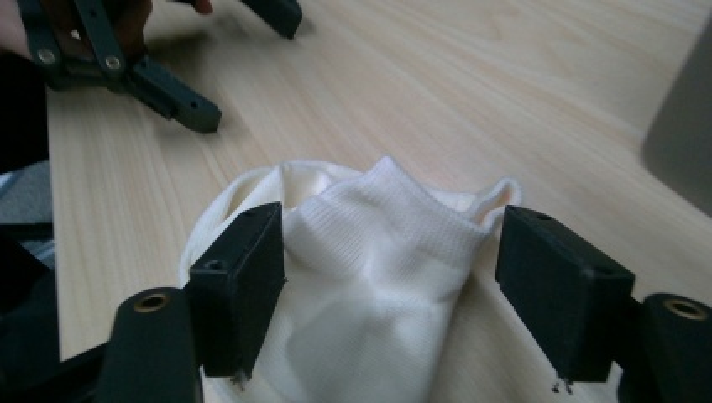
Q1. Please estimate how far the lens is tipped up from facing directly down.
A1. ~36°

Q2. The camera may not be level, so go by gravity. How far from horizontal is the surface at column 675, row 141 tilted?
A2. ~85°

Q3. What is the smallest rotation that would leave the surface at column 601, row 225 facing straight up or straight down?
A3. ~0°

